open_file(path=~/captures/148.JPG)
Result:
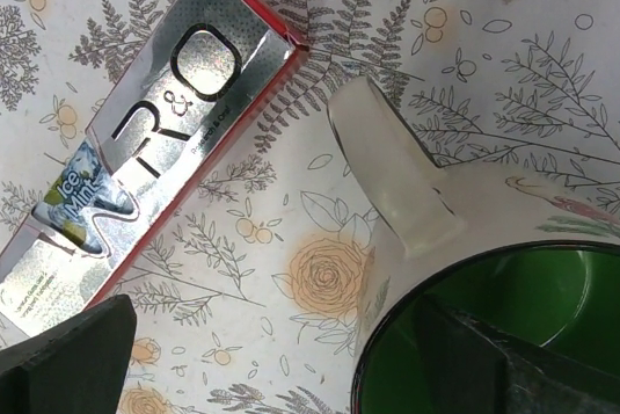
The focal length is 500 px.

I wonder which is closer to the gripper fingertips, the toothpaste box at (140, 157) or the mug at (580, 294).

Nearer: the toothpaste box

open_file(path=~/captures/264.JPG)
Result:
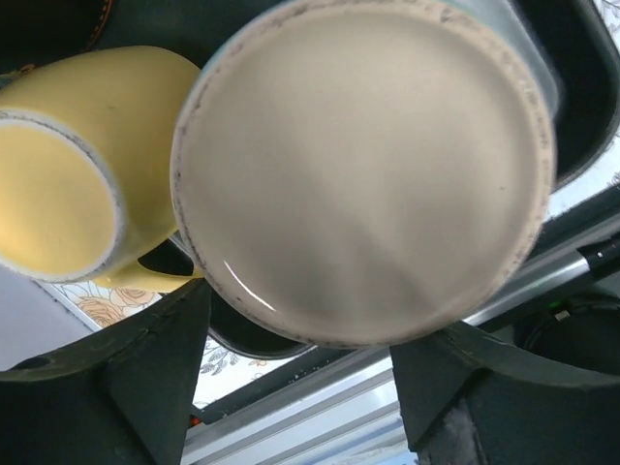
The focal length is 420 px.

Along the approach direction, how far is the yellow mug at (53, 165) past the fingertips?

Something like 0.01 m.

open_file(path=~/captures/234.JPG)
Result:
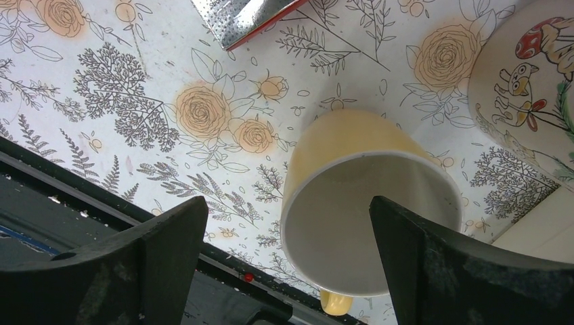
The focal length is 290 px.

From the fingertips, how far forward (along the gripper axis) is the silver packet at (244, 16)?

Approx. 0.07 m.

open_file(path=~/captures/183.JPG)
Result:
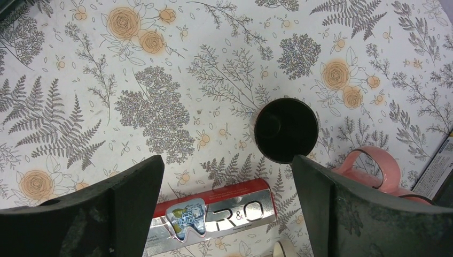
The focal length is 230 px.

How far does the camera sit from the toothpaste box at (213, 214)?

About 0.28 m.

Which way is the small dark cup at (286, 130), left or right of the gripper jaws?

It's right for the small dark cup at (286, 130).

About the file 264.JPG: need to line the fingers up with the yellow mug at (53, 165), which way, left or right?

Left.

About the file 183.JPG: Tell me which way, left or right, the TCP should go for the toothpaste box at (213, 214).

Left.

